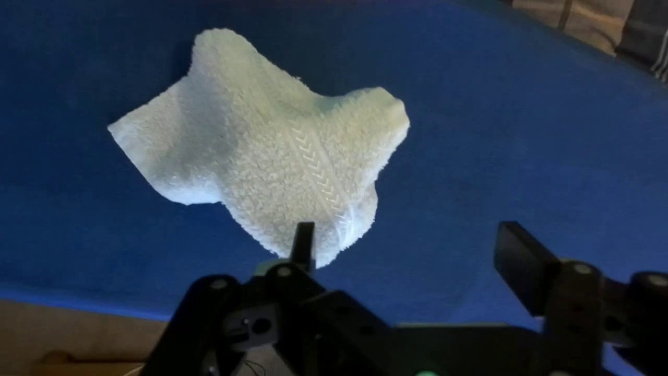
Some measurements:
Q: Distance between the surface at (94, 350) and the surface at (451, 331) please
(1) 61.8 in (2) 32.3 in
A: 1
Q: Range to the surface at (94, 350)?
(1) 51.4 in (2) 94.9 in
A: 1
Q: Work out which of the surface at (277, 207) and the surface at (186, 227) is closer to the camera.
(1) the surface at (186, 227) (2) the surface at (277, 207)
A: 2
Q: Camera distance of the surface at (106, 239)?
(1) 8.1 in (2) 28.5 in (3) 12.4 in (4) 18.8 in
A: 3
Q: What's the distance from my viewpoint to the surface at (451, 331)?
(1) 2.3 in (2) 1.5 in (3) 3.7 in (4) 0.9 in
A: 3
